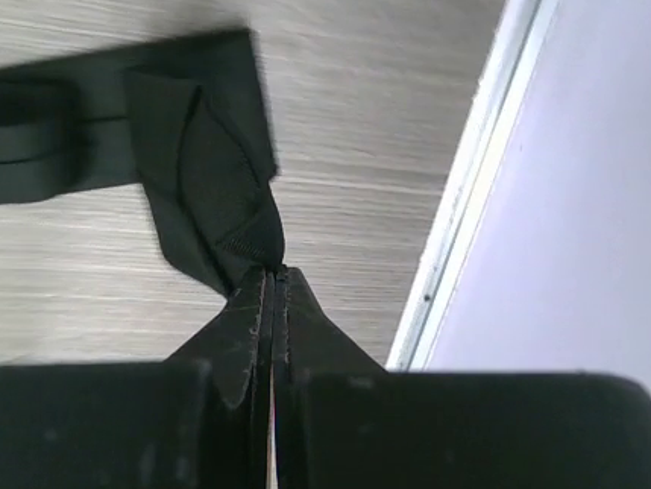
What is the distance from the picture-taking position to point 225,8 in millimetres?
217

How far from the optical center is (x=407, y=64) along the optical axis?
0.810 ft

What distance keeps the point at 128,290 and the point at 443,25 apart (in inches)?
7.08

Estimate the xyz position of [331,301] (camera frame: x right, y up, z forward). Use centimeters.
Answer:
(0.3, -2.8, 30.0)

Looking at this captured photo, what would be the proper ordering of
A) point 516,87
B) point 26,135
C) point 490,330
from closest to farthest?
point 26,135
point 516,87
point 490,330

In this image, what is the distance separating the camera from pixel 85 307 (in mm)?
266

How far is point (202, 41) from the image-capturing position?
0.22m

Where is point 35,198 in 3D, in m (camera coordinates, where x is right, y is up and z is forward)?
(-0.117, 0.019, 0.231)

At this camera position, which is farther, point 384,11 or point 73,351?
point 73,351

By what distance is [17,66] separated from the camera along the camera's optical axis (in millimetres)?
208

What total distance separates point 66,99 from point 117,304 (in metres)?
0.10

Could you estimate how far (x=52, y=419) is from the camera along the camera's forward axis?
33 millimetres

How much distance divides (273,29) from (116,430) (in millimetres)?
214

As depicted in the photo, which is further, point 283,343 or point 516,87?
point 516,87

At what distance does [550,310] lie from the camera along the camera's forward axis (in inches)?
11.09

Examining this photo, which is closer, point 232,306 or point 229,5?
point 232,306

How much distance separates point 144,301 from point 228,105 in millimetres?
102

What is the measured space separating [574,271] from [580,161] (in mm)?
48

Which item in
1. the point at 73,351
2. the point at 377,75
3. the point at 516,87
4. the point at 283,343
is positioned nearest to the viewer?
the point at 283,343

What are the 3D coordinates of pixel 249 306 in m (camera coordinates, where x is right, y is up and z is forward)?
(-0.014, -0.011, 0.111)

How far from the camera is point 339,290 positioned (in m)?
0.30

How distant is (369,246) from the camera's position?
28.9 centimetres

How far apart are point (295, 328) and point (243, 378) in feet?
0.08
